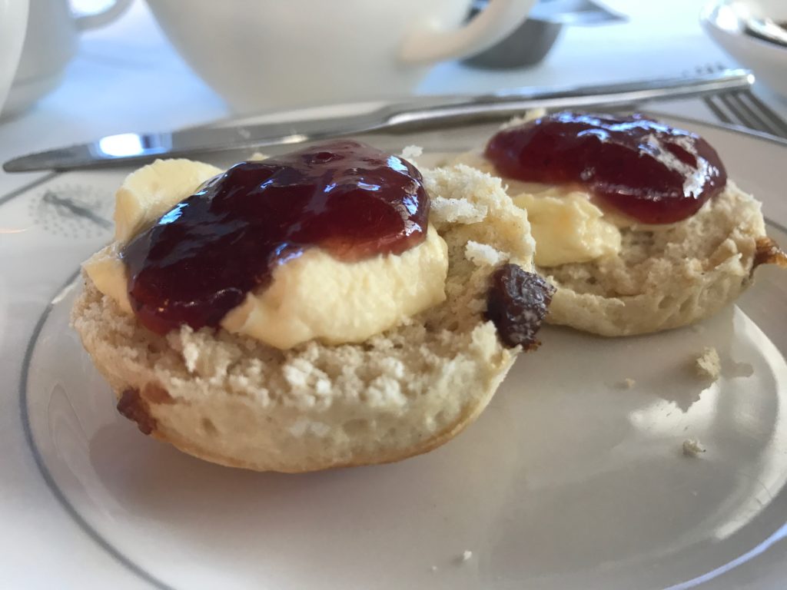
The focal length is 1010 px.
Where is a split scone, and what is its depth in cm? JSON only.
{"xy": [312, 306], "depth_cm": 12.7}
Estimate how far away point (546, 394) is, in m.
0.156
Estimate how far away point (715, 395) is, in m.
0.155
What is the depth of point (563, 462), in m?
0.145
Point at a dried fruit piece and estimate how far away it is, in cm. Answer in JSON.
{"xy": [518, 304], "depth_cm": 13.4}
